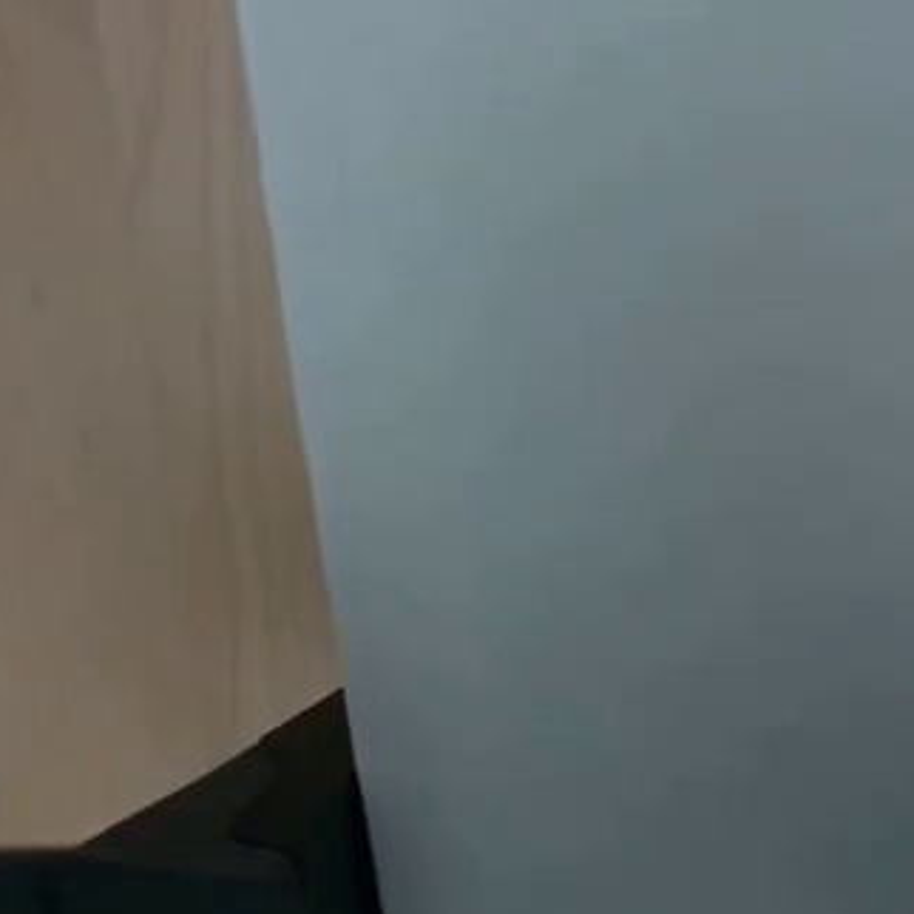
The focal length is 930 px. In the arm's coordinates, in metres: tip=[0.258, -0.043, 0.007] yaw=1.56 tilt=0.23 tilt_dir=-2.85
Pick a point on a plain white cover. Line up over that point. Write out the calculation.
Plain white cover: at (659, 512)
Where the gripper would land: (673, 672)
Gap right in the image ~ -0.002 m
Gap up in the image ~ 0.026 m
Image right, in the arm's axes = (cos(yaw), sin(yaw)) = (cos(1.56), sin(1.56)) = (0.011, 1.000)
Image up, in the arm's axes = (-sin(yaw), cos(yaw)) = (-1.000, 0.011)
Move = gap right * image right + gap up * image up = -0.002 * (0.011, 1.000) + 0.026 * (-1.000, 0.011) = (-0.026, -0.002) m
New position = tip + move = (0.258, -0.043) + (-0.026, -0.002) = (0.232, -0.045) m
Distance to move = sqrt((-0.026)**2 + (-0.002)**2) = 0.026 m
Lined up before the move (within 0.02 m)? 0.026 >= 0.02, so no
